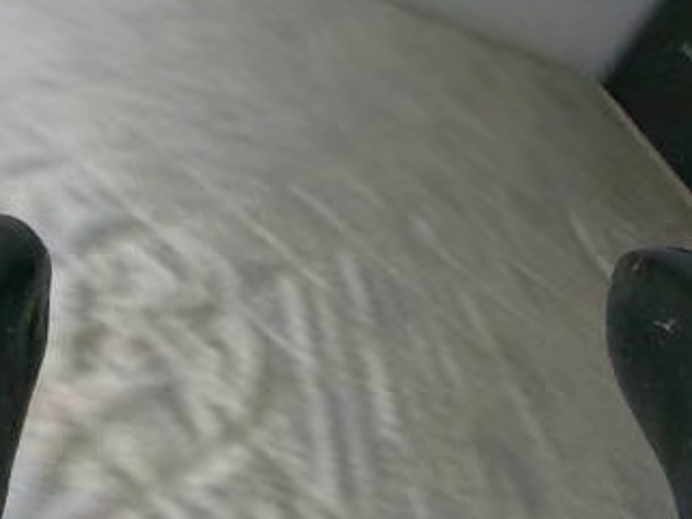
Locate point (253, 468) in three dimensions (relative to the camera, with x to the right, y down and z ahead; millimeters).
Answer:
(-60, 136, 573)

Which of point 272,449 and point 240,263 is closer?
point 272,449

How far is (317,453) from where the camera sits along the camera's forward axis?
61.1 cm

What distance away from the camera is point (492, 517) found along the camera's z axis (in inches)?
25.62

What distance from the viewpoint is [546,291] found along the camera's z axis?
0.954 meters

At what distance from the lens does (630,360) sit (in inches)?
4.00

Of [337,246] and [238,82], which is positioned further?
[238,82]

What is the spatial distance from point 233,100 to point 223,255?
0.885 feet

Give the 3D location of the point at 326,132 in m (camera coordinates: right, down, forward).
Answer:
(-0.022, -0.143, 0.982)

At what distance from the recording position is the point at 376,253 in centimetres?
84.2

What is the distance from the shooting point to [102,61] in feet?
2.829

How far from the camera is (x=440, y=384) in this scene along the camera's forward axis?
2.418 feet

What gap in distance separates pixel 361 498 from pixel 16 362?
535 mm

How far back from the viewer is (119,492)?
50.9 cm

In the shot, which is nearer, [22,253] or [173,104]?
[22,253]

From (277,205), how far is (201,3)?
0.397 meters

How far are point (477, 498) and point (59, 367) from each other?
31.5cm

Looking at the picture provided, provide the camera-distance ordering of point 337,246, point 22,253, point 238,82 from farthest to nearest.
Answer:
1. point 238,82
2. point 337,246
3. point 22,253

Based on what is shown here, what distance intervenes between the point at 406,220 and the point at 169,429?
0.425m

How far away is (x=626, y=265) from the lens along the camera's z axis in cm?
10.1

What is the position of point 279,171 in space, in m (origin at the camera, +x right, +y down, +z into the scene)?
(-0.067, -0.088, 0.870)

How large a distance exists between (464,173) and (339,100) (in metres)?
0.177

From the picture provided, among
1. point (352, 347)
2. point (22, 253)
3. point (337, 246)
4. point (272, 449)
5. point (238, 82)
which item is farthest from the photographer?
point (238, 82)
